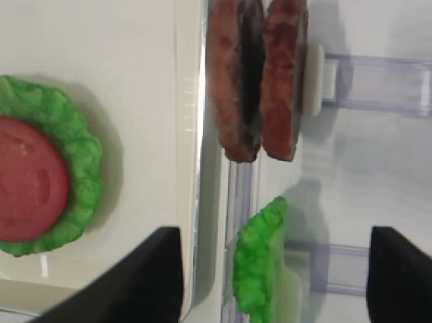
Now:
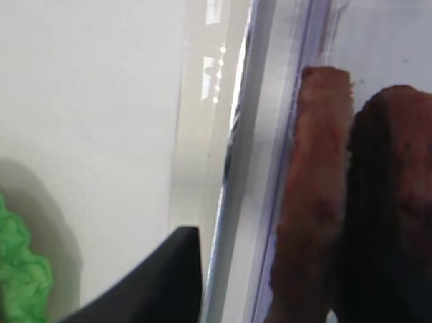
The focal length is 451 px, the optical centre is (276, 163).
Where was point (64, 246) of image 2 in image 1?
[111, 140]
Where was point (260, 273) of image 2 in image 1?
hidden
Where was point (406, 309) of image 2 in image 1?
on the gripper
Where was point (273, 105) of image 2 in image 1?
hidden
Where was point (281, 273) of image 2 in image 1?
moved
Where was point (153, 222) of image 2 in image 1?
[165, 119]
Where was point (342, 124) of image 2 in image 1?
out of view
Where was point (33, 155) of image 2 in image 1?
[90, 78]
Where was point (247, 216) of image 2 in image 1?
hidden
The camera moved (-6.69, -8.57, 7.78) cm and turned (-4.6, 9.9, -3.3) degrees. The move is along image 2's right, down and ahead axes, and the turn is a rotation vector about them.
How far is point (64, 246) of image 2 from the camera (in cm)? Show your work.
Same point in image 1: (111, 140)
Lens distortion: small
Corrected for the turn = (111, 140) rotated by (4.6, -9.9, 3.3) degrees = (17, 87)
Shift in y = 87 - 246 = -159 px
Pixels from centre = 87 - 163 = -76 px
Depth = (focal length * move down - pixels from centre * move ahead) / shift = (451 * (-8.57) - (-76) * 7.78) / (-159) = (-3865.07 - (-591.28)) / (-159) = -3273.79 / (-159) = 20.6 cm
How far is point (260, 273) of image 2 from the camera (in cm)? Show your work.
Same point in image 1: hidden, so can't triangulate
Depth by eye ~ 21.6 cm
